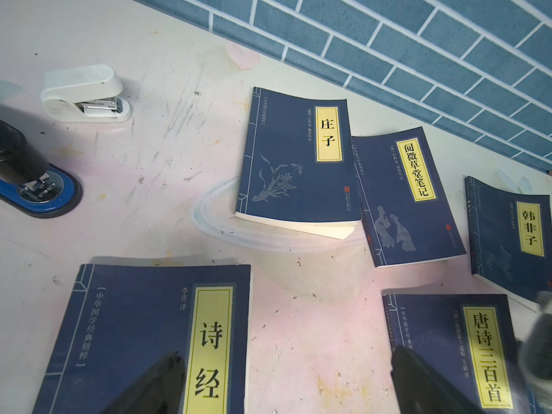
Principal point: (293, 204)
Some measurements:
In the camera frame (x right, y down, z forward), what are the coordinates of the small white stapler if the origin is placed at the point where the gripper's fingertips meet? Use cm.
(-18.2, -15.7, 10.7)
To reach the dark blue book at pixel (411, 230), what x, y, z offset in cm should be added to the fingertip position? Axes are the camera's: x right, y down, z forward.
(15.9, -3.9, 20.3)
